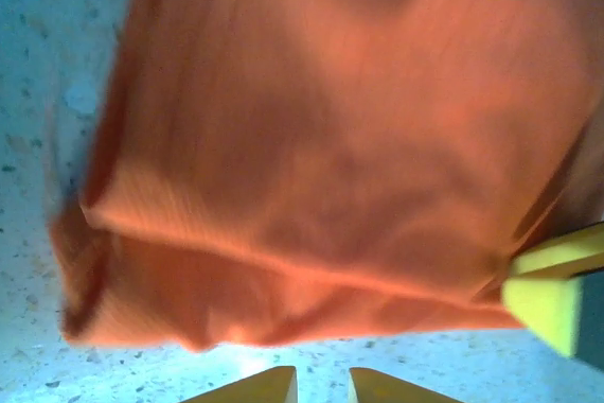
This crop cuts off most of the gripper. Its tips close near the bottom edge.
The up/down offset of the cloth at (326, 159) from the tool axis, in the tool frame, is 31 mm up.
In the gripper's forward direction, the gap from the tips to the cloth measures 75 mm.
